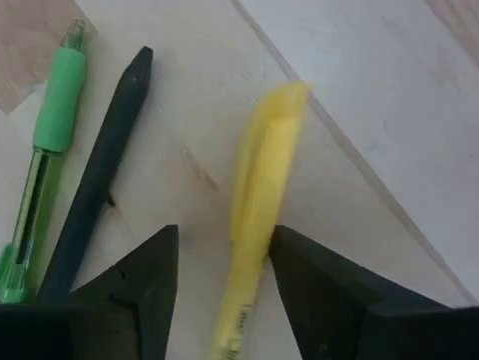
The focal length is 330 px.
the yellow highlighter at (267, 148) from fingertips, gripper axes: 1.2 cm right, then 3.0 cm up, then 0.3 cm forward
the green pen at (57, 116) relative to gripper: 5.6 cm left, then 3.9 cm up, then 1.1 cm forward
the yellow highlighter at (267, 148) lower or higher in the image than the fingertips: higher
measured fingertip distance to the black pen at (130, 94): 5.7 cm
